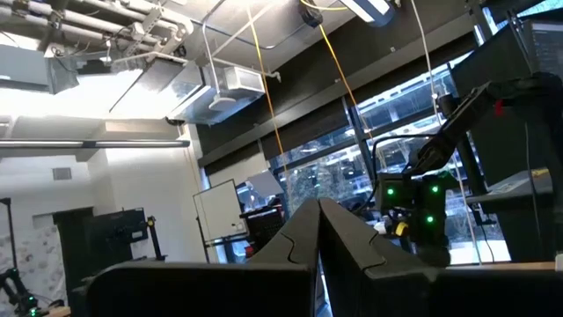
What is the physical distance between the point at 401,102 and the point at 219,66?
7.408ft

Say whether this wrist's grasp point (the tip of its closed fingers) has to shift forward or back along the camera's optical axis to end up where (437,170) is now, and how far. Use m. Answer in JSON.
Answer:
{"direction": "forward", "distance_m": 0.452}

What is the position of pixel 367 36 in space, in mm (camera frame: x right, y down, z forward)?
(954, -1432, 3257)

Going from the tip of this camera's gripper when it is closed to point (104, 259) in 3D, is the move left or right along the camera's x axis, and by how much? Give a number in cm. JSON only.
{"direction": "left", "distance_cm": 159.5}

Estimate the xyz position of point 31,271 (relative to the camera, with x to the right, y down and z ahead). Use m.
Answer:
(-2.983, 1.300, 3.327)

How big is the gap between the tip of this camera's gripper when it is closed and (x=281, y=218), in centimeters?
236.0

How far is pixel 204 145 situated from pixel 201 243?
5.345ft

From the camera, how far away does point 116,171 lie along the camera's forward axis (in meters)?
4.046

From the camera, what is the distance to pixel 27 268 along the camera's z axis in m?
3.318

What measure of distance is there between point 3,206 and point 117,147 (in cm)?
136.6

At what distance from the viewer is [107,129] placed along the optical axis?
403.9 cm

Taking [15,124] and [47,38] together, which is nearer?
[47,38]

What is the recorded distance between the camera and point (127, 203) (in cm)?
403.8

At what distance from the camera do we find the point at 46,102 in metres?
3.183

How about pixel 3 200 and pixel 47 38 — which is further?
pixel 3 200

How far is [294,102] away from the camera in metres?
3.869

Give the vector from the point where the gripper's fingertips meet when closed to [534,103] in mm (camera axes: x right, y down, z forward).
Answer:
(471, -130, 433)

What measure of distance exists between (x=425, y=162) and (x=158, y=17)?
8.710 ft

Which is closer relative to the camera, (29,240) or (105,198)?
(29,240)

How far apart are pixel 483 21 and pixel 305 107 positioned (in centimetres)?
204.5

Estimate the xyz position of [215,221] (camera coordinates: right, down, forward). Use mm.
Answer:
(-1069, 941, 4461)

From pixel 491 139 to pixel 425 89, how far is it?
165.3cm

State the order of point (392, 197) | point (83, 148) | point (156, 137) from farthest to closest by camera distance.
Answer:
1. point (156, 137)
2. point (83, 148)
3. point (392, 197)

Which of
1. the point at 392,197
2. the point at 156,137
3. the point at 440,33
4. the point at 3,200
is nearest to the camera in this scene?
the point at 392,197

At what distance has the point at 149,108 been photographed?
3902 mm

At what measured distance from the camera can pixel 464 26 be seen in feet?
9.142

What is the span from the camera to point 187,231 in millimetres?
4539
